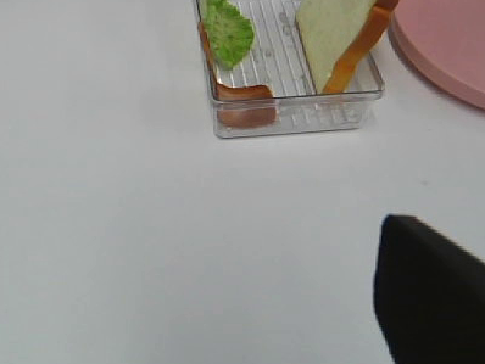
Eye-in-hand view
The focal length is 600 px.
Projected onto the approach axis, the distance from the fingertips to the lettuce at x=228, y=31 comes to 422mm.
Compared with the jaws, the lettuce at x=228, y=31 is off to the right.
